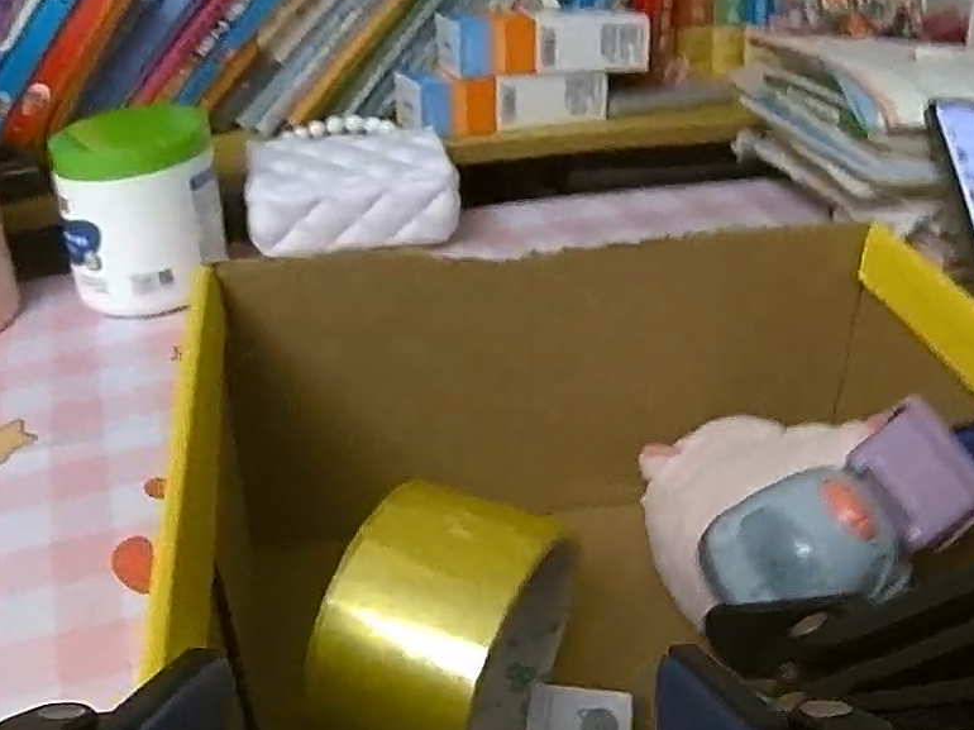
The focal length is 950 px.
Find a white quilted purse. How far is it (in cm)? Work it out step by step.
Position in the image: (349, 191)
Endpoints: (245, 192), (459, 176)
Size in pixels = √((459 − 245)² + (192 − 176)²) = 215 px
Physical size ≈ 12.3 cm
Depth = focal length × physical size ÷ size in pixels = 950 × 12.3 ÷ 215 = 54.3 cm
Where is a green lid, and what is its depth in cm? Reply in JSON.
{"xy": [133, 142], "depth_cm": 45.9}
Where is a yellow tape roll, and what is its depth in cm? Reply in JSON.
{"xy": [431, 615], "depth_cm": 21.5}
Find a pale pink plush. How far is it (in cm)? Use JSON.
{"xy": [710, 463], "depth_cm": 30.0}
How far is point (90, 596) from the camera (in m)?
0.33
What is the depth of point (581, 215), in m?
0.61
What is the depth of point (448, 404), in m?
0.32
